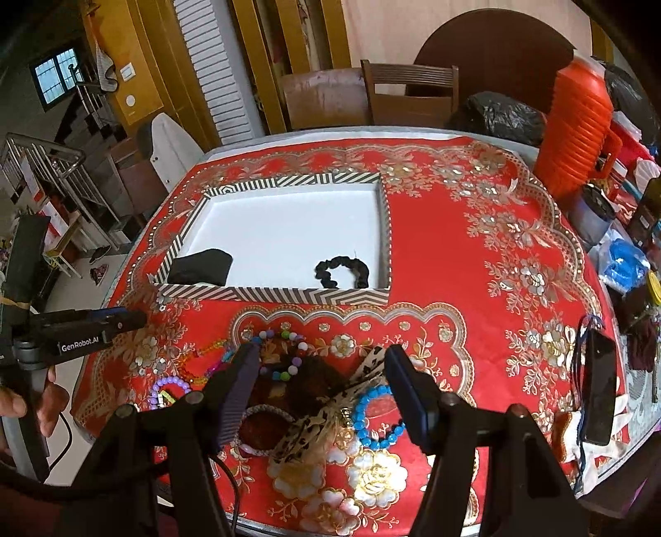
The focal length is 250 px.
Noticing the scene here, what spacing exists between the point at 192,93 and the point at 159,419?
136.4 centimetres

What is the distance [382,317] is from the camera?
0.28 meters

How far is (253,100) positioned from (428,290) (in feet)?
4.27

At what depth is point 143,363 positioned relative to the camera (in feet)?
0.94

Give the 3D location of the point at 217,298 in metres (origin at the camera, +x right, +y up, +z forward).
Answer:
(-0.139, -0.022, 0.325)

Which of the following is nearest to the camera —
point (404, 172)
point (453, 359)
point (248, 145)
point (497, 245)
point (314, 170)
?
point (453, 359)

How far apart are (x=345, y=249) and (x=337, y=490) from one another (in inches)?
11.48

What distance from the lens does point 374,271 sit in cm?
31.3

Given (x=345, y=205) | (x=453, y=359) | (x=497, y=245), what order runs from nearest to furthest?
(x=453, y=359) < (x=497, y=245) < (x=345, y=205)

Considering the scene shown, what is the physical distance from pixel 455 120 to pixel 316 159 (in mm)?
734

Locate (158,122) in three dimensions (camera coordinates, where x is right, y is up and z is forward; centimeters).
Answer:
(-66.0, 65.5, 72.3)

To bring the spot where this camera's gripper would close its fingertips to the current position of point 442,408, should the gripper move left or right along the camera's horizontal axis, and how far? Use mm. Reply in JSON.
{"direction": "right", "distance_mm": 40}

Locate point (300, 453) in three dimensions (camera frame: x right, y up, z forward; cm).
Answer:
(-1.7, -15.5, 19.1)

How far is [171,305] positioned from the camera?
1.112ft

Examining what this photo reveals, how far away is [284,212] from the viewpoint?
0.41 m

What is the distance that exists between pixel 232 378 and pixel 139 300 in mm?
382

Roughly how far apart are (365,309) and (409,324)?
5.4 centimetres

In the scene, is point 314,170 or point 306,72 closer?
point 314,170

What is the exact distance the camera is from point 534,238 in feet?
0.99

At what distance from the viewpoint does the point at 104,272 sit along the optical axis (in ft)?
5.54

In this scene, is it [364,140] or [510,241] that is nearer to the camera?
[510,241]

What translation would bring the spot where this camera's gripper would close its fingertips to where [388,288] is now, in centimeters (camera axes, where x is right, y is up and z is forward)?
(7.0, 3.0, 12.5)

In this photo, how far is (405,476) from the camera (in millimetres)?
176

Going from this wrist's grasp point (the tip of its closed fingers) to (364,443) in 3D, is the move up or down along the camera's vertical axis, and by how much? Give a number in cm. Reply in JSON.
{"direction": "down", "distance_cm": 11.3}

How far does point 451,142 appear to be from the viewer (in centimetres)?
49.8

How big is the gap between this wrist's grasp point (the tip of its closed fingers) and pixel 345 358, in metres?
0.14

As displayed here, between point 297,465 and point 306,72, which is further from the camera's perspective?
point 306,72
